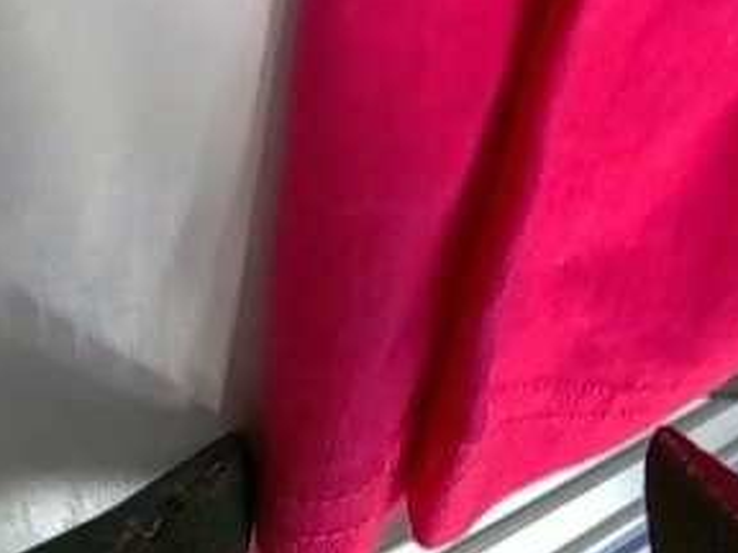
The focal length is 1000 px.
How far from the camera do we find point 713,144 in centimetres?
17.7

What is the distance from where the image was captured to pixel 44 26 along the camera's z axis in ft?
0.30

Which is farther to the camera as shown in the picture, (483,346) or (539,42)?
(483,346)

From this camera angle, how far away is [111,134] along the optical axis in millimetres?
103

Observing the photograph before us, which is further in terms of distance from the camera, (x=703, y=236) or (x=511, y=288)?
(x=703, y=236)

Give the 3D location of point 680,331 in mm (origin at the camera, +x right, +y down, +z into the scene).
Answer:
(63, 11, 194)

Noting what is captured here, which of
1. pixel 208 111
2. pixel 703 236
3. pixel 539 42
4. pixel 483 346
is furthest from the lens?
pixel 703 236

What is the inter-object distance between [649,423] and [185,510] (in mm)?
120

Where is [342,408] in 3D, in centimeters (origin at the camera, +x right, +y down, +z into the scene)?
(-0.4, 1.9, 13.9)

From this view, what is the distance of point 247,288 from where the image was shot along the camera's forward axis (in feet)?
0.42

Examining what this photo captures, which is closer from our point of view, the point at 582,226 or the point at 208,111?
the point at 208,111

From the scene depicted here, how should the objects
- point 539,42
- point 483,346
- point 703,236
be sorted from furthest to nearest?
point 703,236 → point 483,346 → point 539,42

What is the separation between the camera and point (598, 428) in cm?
19.5

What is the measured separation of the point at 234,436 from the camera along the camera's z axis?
14.0 cm

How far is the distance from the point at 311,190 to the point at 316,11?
0.072 feet

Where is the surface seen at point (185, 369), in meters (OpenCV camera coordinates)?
(-0.024, 0.012, 0.130)

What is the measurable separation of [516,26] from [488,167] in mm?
20

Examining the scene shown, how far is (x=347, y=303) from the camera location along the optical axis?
131mm

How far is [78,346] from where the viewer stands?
11.6 centimetres

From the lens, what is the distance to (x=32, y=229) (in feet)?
0.34

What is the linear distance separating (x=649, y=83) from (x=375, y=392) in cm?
6.6
